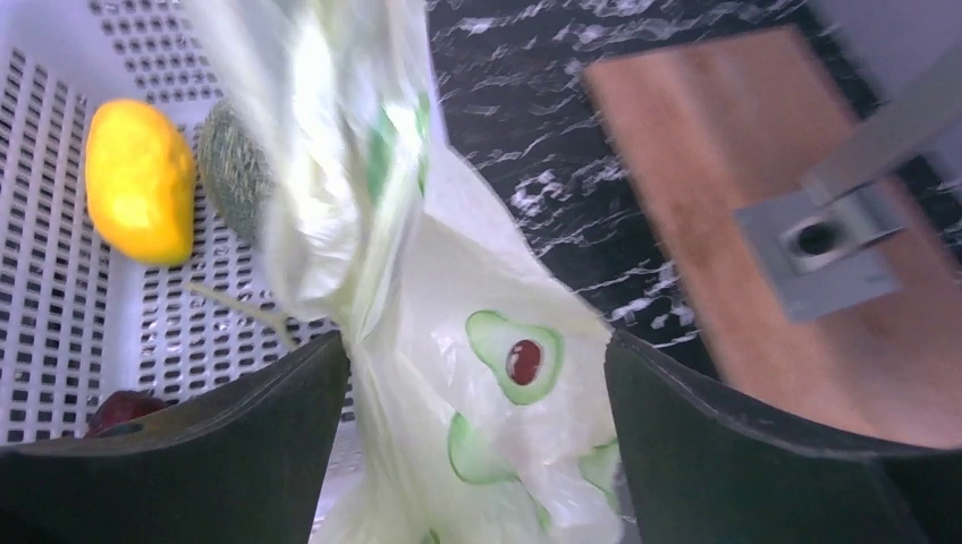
1. Suppose a camera move to centre the red fruit at column 128, row 405 is too small. Which side of centre will the red fruit at column 128, row 405 still be on, right or left?
(A) right (B) left
(B)
2. If you had to nudge the red fruit at column 128, row 405 into the gripper's reach, which direction, left or right, in the camera frame would you nudge it?
(A) right (B) left
(A)
3. If you read the image row by row starting at the bottom edge, which of the green melon at column 231, row 163 or the red fruit at column 128, row 405 comes up first?
(A) the red fruit (B) the green melon
(A)
